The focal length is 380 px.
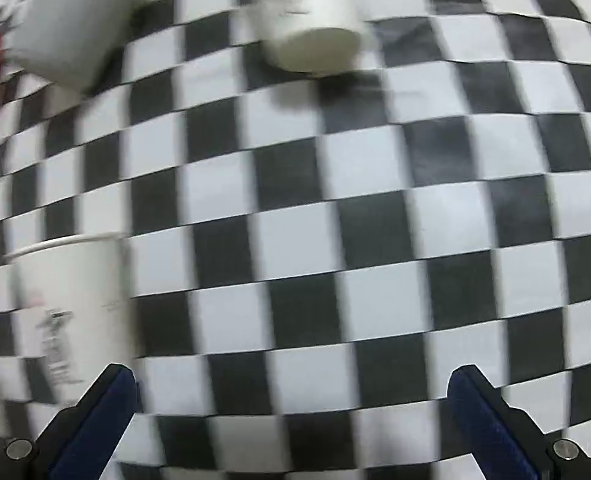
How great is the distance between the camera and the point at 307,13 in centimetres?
16.5

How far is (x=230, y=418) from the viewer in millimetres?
206

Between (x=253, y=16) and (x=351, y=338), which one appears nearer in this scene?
(x=351, y=338)

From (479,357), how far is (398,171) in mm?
113

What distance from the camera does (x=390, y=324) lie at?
0.196 metres

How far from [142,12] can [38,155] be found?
0.476 feet

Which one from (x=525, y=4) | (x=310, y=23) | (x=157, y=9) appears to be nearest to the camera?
(x=310, y=23)

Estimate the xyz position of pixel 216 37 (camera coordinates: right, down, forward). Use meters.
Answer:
(-0.055, -0.142, 0.235)

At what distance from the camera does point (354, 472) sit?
0.190m

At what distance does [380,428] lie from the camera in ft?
0.626

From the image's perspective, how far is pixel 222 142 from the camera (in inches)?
8.85

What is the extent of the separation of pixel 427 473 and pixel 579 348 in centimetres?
11.8

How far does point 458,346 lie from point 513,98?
15.3 centimetres

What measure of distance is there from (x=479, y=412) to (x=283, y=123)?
0.184 metres

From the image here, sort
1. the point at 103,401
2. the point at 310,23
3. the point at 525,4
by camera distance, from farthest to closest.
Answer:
the point at 525,4 → the point at 310,23 → the point at 103,401

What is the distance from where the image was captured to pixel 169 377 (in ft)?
0.708

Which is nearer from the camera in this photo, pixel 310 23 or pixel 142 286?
pixel 310 23

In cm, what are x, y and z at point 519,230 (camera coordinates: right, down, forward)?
(12.6, -0.7, 18.8)

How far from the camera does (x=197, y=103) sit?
23.1 centimetres

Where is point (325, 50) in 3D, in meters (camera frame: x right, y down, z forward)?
(0.016, -0.103, 0.187)

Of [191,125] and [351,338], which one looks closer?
[351,338]

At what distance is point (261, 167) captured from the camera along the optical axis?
0.218 m

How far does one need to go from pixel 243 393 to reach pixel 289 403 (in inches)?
1.09
